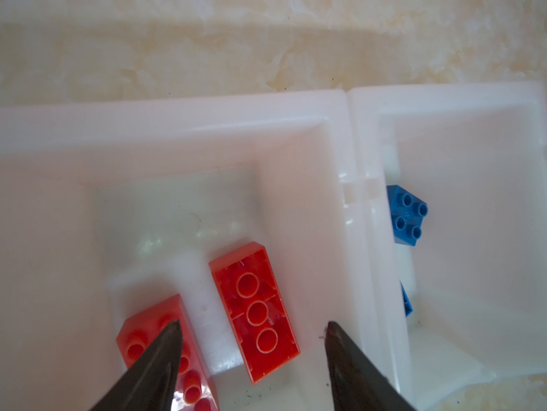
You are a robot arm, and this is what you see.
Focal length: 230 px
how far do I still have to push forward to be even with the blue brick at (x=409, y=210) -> 3.2 in
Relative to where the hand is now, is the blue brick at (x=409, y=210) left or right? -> Right
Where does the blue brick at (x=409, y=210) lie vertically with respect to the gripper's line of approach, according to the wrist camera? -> 0.3 in up
